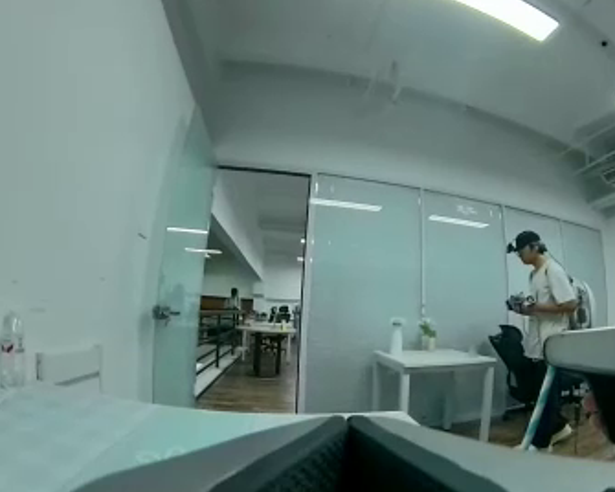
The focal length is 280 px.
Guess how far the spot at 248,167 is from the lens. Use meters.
2.53 meters
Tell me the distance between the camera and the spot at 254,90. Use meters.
2.72 meters
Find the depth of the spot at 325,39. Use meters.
2.26 meters
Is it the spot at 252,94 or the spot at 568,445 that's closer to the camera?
the spot at 568,445
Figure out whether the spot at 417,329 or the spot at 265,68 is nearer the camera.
the spot at 417,329
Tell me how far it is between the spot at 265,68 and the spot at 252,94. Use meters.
0.39 meters
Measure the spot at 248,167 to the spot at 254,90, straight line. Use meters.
0.90 meters
